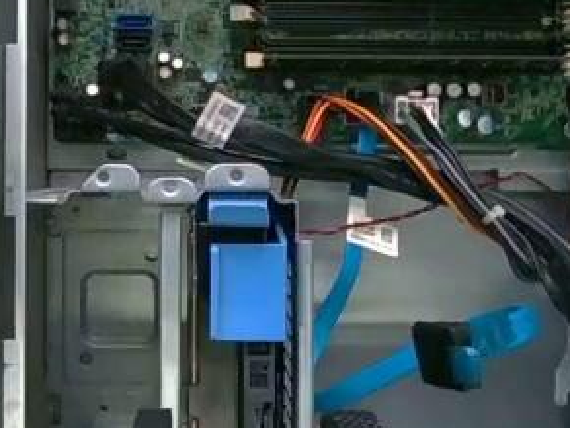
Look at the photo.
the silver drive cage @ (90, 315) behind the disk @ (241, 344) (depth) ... 6 inches.
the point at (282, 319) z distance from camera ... 8 inches.
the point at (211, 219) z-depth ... 8 inches.
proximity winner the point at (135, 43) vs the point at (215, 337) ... The point at (215, 337).
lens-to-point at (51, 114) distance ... 13 inches.
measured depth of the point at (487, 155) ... 14 inches.
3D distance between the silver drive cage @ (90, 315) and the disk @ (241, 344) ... 6 inches.
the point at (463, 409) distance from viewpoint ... 15 inches.
